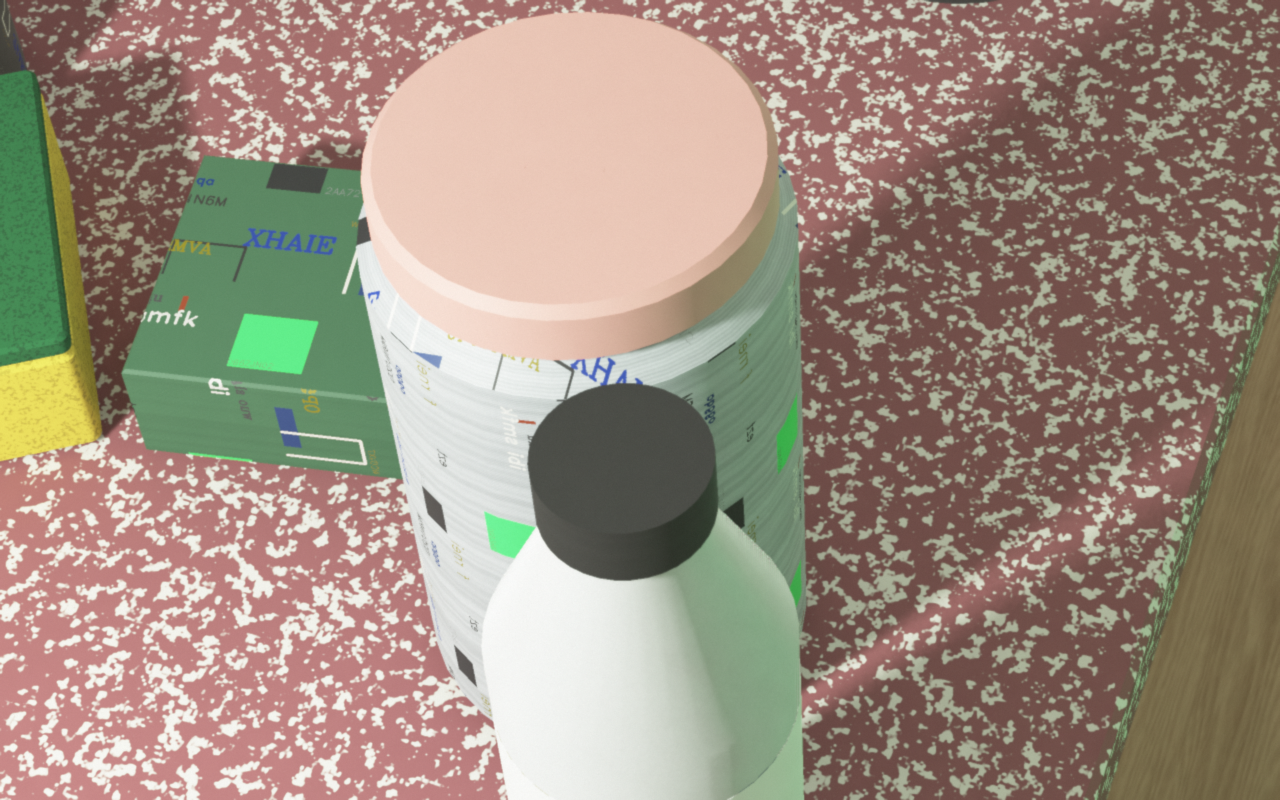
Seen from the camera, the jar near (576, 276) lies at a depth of 19 inches.
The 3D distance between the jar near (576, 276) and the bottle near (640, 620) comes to 3 inches.
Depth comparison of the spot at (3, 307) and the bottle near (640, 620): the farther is the spot at (3, 307).
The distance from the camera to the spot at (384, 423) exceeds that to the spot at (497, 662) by 6 inches.
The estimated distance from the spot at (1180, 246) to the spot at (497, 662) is 11 inches.
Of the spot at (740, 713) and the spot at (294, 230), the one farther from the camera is the spot at (294, 230).
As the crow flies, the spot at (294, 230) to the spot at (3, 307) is 3 inches.
